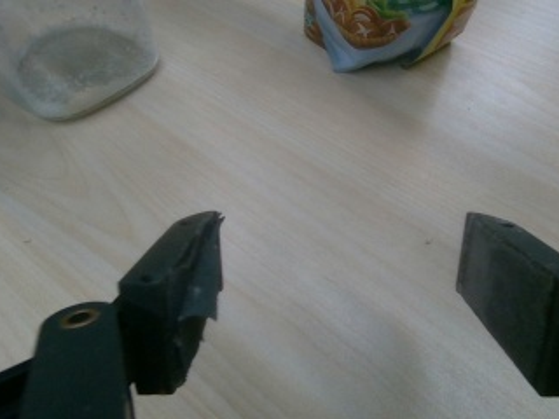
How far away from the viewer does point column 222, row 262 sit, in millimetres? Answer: It's about 146 millimetres away.
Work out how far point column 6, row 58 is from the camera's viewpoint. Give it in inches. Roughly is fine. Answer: The depth is 7 inches.
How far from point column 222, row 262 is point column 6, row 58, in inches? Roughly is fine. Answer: 5 inches or so.
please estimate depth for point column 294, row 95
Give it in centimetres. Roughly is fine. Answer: About 19 centimetres from the camera.
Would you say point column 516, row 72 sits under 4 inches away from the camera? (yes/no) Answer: no
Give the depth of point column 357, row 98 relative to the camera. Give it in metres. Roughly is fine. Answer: Around 0.19 metres.
